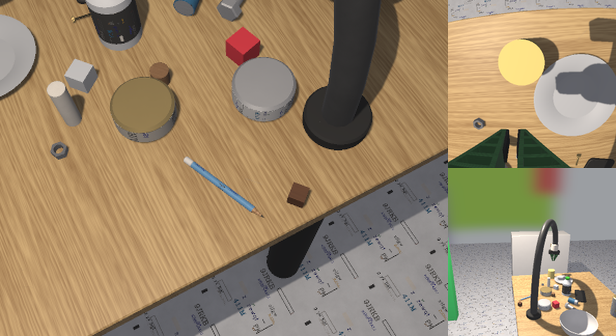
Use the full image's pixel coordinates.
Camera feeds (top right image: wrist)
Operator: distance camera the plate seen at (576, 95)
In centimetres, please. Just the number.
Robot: 28
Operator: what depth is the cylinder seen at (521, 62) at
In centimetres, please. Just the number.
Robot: 20
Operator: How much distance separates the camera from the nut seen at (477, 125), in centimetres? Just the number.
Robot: 30
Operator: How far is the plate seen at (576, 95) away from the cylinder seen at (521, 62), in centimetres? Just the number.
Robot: 13
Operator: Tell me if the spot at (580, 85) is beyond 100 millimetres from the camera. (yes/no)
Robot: yes
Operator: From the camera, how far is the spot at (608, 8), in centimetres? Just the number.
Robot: 24
